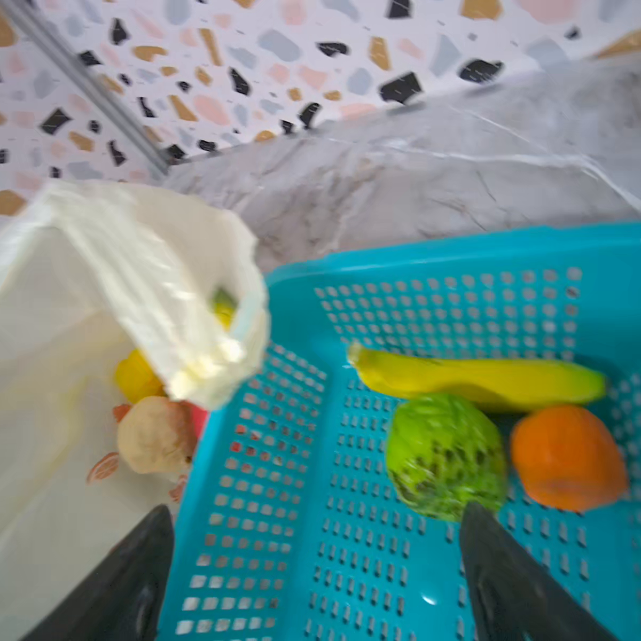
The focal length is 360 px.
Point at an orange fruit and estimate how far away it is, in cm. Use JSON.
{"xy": [568, 461], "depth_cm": 18.6}
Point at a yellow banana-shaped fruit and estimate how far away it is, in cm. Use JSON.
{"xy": [500, 383], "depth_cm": 23.1}
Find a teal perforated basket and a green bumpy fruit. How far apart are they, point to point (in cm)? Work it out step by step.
Teal perforated basket: pixel (304, 555), depth ≈ 27.4 cm
Green bumpy fruit: pixel (443, 457), depth ≈ 19.8 cm
Difference across the image ≈ 12.6 cm
Depth difference = 27.4 - 19.8 = 7.6 cm
Total distance = √(difference across the image² + depth difference²) = √(12.6² + 7.6²) = 14.7 cm
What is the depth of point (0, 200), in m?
0.58
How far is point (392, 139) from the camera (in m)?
0.45
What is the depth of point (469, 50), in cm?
41.9
